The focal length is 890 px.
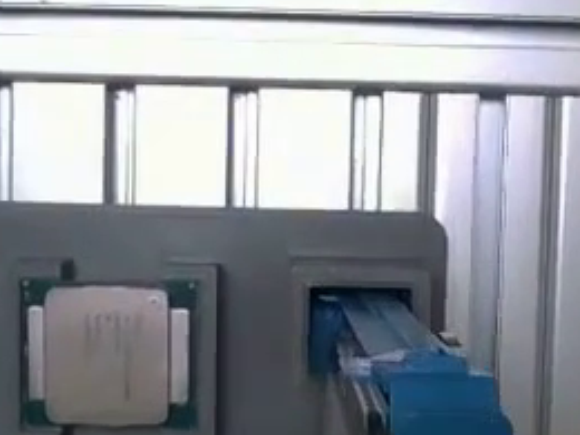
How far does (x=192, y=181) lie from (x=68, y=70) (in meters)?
0.053

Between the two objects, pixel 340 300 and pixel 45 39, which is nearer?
pixel 340 300

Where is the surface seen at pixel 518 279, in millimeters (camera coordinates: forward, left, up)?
(280, -73, -20)

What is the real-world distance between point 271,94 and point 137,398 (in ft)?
0.338

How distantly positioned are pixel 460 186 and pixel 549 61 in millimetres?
49

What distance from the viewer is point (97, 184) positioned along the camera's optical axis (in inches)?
11.13

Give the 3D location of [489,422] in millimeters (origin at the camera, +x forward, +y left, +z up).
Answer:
(133, -31, -31)

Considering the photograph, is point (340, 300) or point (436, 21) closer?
point (340, 300)

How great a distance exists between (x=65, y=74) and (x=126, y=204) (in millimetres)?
47

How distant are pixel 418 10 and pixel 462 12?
0.047ft

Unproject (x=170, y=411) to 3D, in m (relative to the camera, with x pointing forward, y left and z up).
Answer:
(0.267, 0.036, -0.059)

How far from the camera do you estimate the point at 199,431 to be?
0.267 metres

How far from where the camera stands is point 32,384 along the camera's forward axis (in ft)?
0.879

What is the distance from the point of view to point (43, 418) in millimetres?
270

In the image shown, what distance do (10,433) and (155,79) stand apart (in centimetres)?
12.0

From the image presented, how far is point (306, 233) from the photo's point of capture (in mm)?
270

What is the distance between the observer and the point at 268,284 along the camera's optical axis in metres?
0.270

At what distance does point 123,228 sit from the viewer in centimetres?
27.4

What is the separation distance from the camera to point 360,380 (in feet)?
0.536

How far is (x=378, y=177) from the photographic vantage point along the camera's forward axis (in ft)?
0.929
